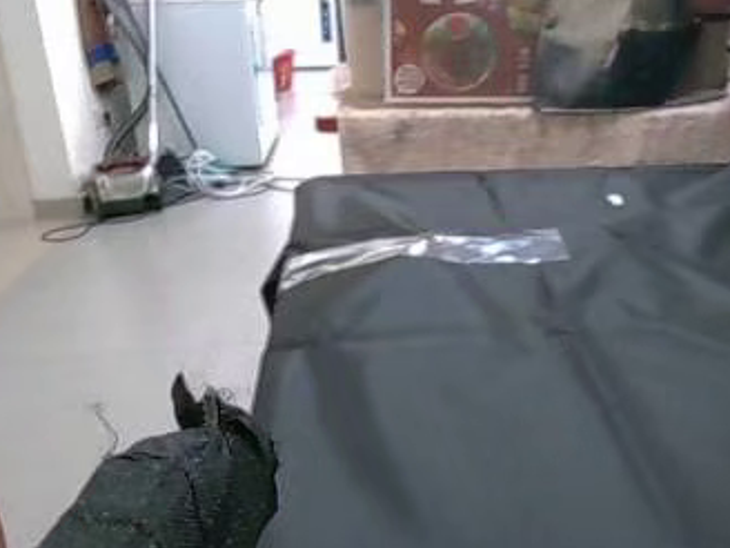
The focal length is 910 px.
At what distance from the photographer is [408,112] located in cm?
107.4

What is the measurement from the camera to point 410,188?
2.335 ft

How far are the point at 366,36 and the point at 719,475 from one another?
2.878 feet

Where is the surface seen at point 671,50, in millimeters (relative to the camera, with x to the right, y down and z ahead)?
(370, -270, 1087)

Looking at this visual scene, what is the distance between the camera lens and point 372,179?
75.3 cm

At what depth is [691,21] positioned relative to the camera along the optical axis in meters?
1.102

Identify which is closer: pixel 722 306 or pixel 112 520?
pixel 112 520

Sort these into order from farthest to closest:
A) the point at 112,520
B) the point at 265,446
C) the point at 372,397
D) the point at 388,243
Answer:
the point at 388,243 > the point at 372,397 > the point at 265,446 > the point at 112,520

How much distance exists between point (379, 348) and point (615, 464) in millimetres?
140

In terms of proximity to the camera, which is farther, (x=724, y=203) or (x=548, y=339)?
(x=724, y=203)

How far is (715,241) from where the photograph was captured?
54.9 centimetres

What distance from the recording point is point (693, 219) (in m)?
0.595

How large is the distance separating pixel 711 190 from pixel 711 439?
0.397 m

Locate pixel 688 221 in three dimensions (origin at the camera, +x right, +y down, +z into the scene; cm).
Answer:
(21.8, -3.5, 59.5)

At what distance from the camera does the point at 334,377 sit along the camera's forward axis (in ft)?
1.280

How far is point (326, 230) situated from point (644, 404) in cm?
30.1

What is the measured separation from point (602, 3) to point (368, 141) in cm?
30.9

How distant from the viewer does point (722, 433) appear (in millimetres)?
324

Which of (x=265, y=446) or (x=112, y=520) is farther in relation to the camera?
(x=265, y=446)

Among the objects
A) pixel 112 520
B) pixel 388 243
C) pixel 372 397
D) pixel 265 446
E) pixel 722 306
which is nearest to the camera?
pixel 112 520

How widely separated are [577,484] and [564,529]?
0.087 feet

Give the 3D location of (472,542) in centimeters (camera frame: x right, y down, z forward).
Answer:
(3.3, 8.2, 27.3)

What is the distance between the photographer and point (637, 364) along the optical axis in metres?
0.385
